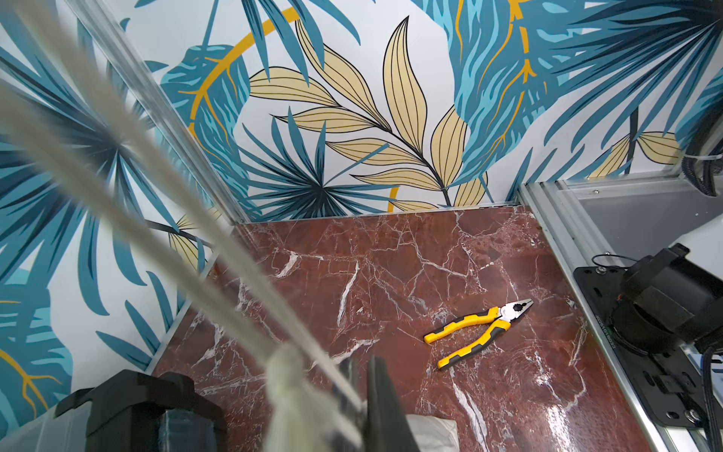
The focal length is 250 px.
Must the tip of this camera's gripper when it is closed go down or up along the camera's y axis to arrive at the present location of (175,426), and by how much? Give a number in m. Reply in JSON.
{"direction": "down", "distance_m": 0.142}

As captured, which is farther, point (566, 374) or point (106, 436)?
point (566, 374)

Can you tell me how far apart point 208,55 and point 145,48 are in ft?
0.377

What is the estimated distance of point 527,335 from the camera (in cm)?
37.7

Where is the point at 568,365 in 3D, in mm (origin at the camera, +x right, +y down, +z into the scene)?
(283, 179, 345)

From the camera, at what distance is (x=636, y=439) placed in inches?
11.33

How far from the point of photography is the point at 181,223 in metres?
0.566

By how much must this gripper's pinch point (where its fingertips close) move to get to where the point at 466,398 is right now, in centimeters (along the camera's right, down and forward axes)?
(14.2, 16.8, 24.5)

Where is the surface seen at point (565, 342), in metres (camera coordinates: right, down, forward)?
(0.293, 0.158, 0.363)

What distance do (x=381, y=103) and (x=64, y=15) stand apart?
20.22 inches

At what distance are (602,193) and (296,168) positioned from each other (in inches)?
25.89

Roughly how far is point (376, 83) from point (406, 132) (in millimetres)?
107

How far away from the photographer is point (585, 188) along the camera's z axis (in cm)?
53.6

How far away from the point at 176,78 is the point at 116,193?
0.749 feet

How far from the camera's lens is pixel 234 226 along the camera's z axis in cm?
68.8

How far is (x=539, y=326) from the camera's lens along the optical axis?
0.383 m

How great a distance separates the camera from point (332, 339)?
1.392 ft

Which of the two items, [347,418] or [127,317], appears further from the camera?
[127,317]

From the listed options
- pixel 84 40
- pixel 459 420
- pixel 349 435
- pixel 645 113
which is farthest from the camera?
pixel 645 113

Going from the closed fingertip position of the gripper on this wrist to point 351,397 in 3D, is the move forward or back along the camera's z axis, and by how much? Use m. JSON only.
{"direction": "back", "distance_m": 0.017}

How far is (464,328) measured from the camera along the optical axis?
0.398m

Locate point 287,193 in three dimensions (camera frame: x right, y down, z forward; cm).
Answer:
(-19.2, -7.6, 65.7)

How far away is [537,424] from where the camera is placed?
0.311 metres

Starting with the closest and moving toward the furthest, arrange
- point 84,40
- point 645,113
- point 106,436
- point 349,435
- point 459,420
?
point 349,435 → point 106,436 → point 459,420 → point 84,40 → point 645,113

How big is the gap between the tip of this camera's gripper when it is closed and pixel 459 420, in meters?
0.322

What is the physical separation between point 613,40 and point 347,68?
41.7 centimetres

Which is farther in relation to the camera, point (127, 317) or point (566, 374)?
point (127, 317)
